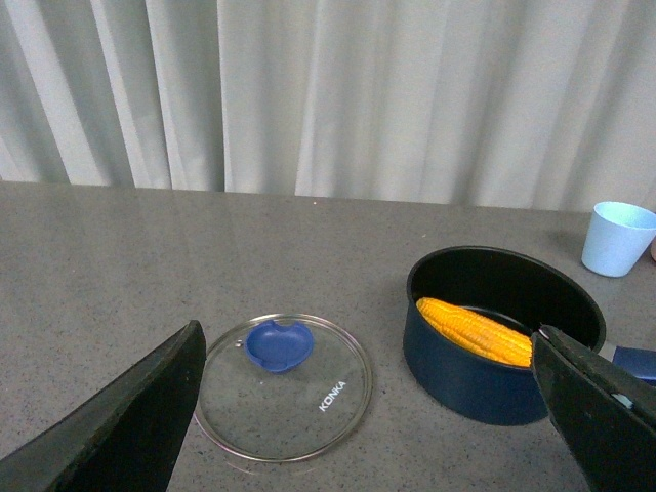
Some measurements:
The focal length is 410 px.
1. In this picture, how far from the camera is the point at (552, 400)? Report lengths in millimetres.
91 mm
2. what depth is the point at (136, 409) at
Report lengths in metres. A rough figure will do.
0.07 m
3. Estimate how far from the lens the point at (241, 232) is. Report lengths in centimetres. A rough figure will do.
63 cm
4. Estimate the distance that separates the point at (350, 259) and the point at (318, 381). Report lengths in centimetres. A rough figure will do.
22 cm
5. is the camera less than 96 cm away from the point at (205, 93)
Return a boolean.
true
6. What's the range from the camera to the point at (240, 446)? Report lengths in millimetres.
326 mm
